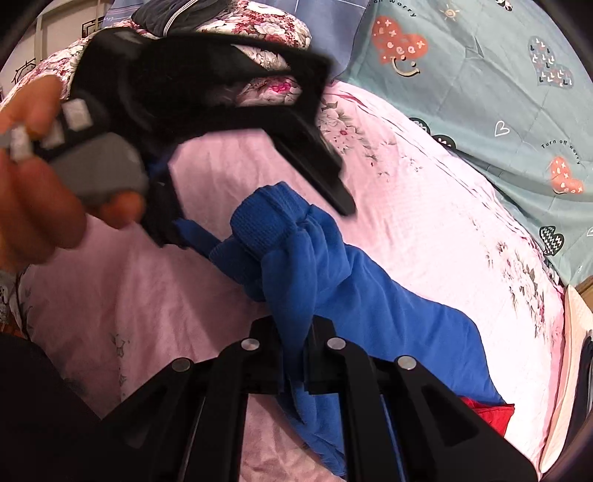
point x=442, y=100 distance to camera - 37.9cm
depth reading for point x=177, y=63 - 6.2cm
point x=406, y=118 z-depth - 43.4cm
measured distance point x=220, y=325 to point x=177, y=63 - 17.0cm
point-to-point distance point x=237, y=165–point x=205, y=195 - 6.4cm
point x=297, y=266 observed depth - 10.0cm
